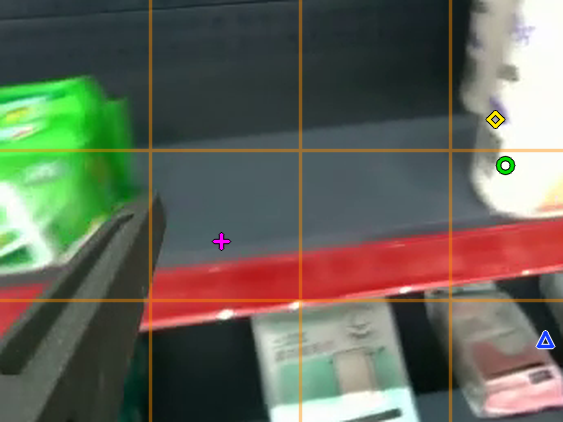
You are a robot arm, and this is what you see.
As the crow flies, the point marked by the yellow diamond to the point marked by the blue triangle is 52.3 cm.
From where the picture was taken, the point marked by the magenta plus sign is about 35.6 cm away.
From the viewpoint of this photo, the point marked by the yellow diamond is 34.7 cm away.
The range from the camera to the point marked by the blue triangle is 74.0 cm.
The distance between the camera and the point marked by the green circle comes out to 35.2 cm.
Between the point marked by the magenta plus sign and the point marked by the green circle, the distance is 19.6 cm.
